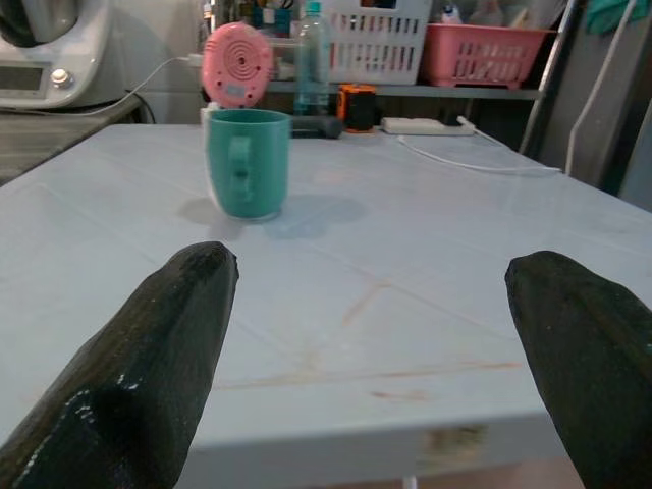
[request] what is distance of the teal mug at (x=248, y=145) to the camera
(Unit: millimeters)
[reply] Close to 350 mm.
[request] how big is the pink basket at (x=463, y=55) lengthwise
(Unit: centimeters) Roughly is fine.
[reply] Around 24 cm long.
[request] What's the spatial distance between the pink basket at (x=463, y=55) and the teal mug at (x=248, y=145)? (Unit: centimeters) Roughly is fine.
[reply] It comes to 68 cm.
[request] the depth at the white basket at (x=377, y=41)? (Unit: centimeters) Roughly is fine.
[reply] The camera is 81 cm from the white basket at (x=377, y=41).
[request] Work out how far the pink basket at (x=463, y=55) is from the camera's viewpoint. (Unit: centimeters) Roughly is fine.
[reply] Roughly 85 cm from the viewpoint.
